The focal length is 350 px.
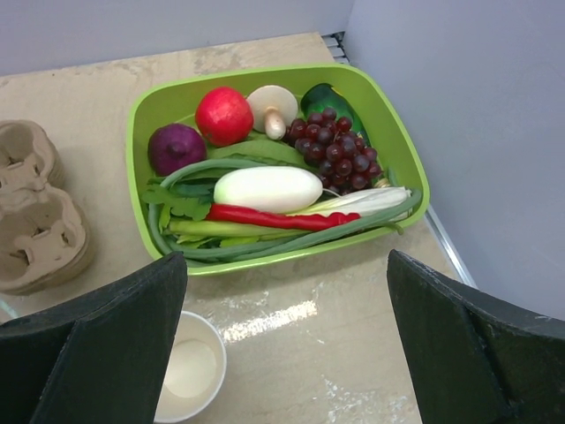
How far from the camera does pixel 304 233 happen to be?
0.410 meters

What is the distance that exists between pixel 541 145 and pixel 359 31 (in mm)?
410

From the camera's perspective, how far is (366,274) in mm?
466

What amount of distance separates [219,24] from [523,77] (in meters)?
0.469

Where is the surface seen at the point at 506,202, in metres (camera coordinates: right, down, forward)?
(0.276, -0.019, 0.438)

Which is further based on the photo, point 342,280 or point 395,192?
point 342,280

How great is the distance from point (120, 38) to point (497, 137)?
578mm

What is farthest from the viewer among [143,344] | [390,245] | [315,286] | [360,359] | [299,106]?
[299,106]

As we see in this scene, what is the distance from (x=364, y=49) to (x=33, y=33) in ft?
1.773

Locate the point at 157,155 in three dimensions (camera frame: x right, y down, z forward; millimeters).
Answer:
(-169, -79, 444)

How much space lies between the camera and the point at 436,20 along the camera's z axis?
18.68 inches

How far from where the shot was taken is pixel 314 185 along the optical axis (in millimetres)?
420

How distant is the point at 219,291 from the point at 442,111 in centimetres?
40.3

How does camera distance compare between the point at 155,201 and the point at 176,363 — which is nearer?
the point at 155,201

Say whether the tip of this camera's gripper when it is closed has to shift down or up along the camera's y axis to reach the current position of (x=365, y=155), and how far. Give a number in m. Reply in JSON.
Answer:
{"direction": "up", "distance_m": 0.093}

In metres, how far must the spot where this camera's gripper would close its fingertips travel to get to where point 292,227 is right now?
0.249

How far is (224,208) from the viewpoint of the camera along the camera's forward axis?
391mm

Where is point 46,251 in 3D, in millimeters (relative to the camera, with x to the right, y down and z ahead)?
(-283, 40, 400)

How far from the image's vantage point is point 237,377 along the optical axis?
0.393 meters

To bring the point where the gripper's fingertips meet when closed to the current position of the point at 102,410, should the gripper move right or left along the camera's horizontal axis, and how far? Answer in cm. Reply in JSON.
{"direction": "left", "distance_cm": 4.3}

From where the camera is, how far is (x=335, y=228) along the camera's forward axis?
367mm

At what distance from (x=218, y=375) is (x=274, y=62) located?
52.3cm

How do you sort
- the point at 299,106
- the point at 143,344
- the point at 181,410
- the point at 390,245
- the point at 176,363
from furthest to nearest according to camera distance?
1. the point at 299,106
2. the point at 390,245
3. the point at 176,363
4. the point at 181,410
5. the point at 143,344

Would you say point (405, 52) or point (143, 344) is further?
point (405, 52)

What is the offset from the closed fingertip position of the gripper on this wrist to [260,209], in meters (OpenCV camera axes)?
(-0.032, -0.027, 0.255)

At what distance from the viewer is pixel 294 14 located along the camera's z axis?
0.624 meters

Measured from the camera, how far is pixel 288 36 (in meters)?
0.654
